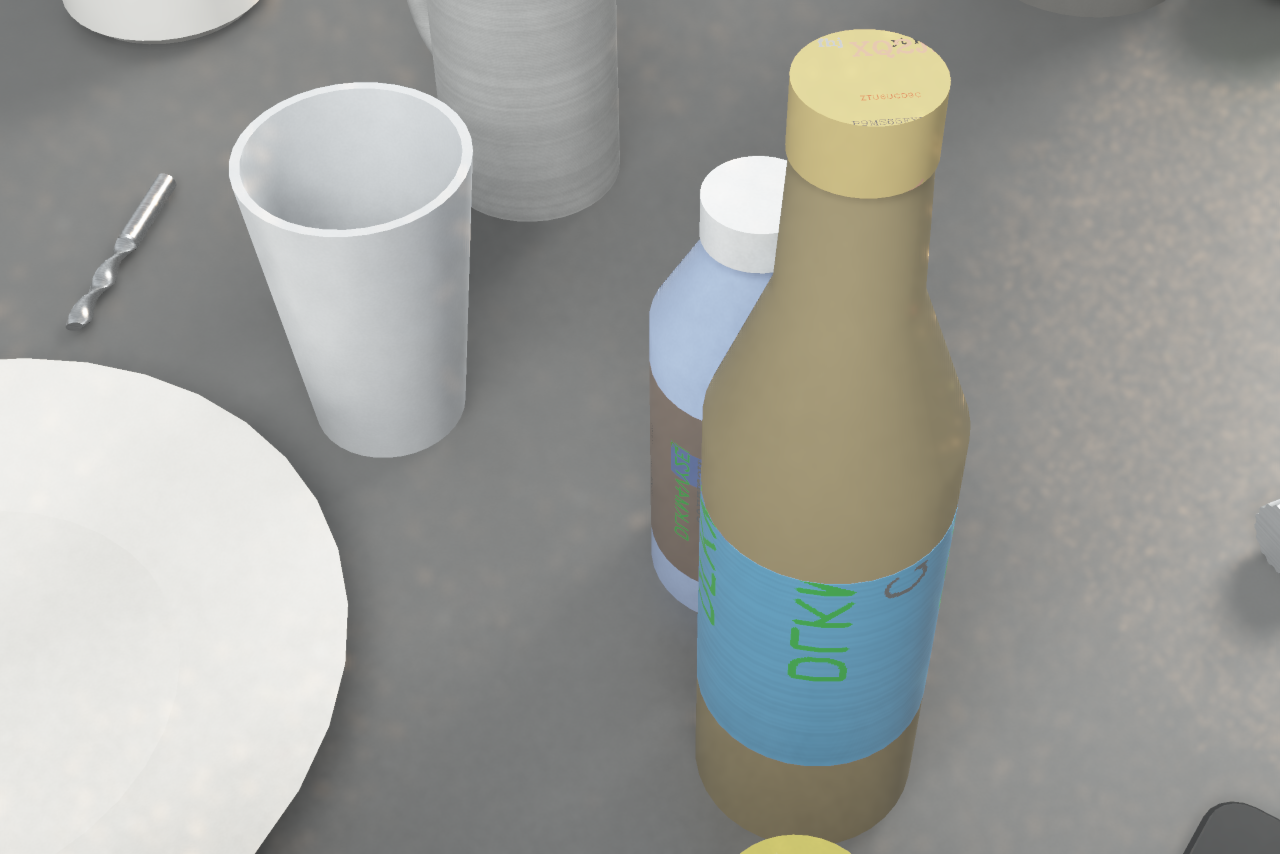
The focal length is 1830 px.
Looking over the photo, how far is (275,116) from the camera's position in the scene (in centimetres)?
54.2

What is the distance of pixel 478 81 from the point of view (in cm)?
62.2

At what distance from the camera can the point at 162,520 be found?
56.0cm

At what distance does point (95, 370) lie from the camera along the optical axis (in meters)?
0.587

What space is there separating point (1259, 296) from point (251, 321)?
0.349 meters

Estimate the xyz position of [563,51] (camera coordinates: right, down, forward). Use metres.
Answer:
(-0.026, -0.126, 0.614)

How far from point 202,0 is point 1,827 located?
14.28 inches

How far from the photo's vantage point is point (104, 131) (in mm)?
703

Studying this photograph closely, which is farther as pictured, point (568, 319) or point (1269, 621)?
point (568, 319)

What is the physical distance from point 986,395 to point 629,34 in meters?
0.236

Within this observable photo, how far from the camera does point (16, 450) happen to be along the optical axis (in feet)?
1.893

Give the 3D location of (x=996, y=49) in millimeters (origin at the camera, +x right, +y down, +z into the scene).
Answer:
(143, -151, 732)

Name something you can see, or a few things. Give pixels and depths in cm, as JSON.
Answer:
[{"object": "bottle", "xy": [832, 462], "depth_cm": 38.3}]

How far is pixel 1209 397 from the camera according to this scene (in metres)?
0.601

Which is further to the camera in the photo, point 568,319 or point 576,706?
point 568,319

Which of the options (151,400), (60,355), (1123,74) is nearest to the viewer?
(151,400)

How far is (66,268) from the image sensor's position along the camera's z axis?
0.650 m

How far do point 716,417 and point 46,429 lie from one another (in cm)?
27.2
